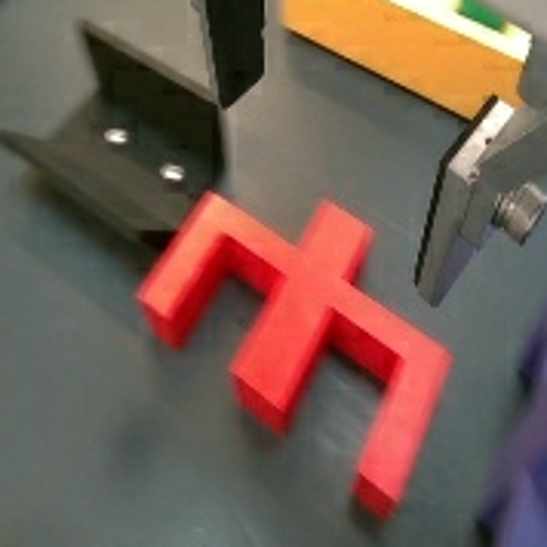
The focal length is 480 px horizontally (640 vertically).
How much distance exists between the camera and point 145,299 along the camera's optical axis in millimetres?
267

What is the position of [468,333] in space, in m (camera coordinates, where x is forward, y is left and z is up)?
(0.285, -0.119, -0.027)

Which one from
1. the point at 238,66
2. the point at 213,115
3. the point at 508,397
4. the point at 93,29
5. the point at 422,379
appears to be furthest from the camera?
the point at 93,29

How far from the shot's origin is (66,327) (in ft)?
0.970

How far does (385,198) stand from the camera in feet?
1.081

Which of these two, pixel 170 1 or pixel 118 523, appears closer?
pixel 118 523

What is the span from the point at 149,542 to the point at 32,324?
12.6 centimetres

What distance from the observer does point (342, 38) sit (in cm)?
37.8

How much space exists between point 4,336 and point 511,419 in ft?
0.978

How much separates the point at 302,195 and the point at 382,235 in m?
0.059

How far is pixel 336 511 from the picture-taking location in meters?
0.246

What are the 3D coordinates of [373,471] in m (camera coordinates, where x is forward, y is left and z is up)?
(0.224, -0.047, -0.070)

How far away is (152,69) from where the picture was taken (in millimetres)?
319

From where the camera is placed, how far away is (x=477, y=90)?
13.23 inches

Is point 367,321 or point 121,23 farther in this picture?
point 121,23

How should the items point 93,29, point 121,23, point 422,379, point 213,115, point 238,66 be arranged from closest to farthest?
point 238,66
point 422,379
point 213,115
point 93,29
point 121,23

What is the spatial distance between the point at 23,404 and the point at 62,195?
0.114 metres

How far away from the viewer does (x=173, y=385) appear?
0.278m

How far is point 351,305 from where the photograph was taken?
26.1cm

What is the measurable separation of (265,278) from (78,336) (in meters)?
0.115

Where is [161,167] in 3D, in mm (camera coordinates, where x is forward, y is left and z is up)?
(339, 78, 56)

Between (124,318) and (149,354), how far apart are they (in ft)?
0.085

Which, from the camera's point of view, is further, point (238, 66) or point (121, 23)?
point (121, 23)
